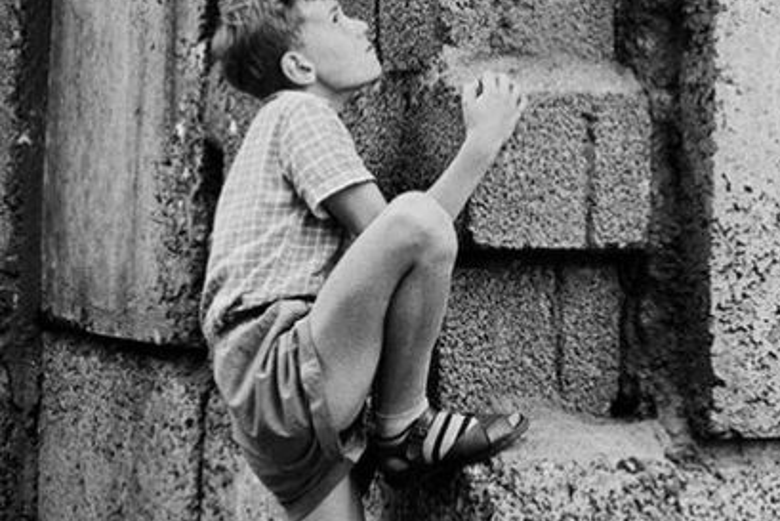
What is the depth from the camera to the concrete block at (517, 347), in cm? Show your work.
Edge pixels: (441, 339), (620, 339)
Actual size across the view ≈ 33.6 cm
Apparent size = 620 − 441 = 179 px
Focal length ≈ 2950 px
Depth = focal length × actual size / apparent size = 2950 × 33.6 / 179 = 553.7 cm
